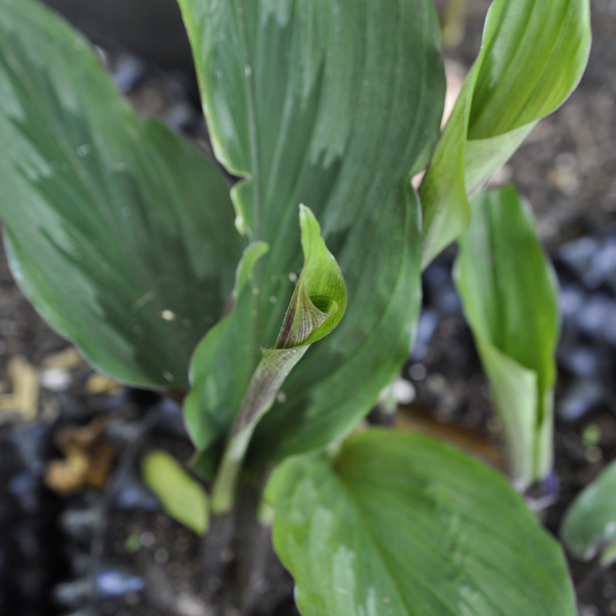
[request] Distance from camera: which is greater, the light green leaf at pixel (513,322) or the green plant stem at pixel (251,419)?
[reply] the light green leaf
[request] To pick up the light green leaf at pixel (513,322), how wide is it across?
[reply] 3.1 centimeters
